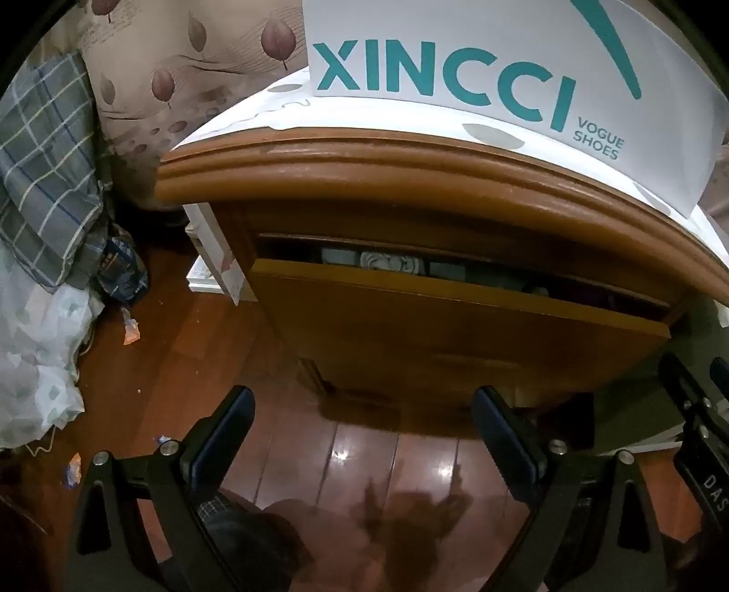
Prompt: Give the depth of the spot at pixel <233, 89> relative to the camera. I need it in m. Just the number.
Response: 0.370

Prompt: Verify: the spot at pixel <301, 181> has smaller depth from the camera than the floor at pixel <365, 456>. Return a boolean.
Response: True

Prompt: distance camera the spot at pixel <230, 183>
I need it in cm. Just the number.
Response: 13.3

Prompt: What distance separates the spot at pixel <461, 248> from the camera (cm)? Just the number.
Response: 18.6

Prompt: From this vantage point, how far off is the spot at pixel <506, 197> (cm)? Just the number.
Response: 11.1

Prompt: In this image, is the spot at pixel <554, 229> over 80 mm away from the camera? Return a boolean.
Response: True

